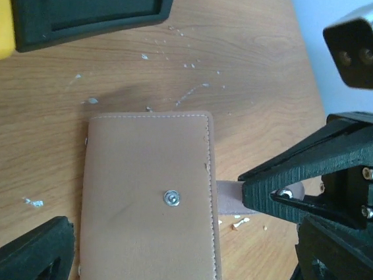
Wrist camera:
Query: Please report the left/right offset of the metal snap at (171, 197) from the gripper. (in mm)
Result: Left 7 millimeters.
Query: depth of the holder at (146, 203)
A. 82 millimeters
B. 144 millimeters
Result: B.
Query: Approach-axis distance from fingertips to the metal snap at (171, 197), please.
A. 47 millimeters
B. 204 millimeters
C. 98 millimeters
Result: A.
Query: Would you say the holder at (146, 203) is left or right of the gripper?
A. left
B. right
Result: A.
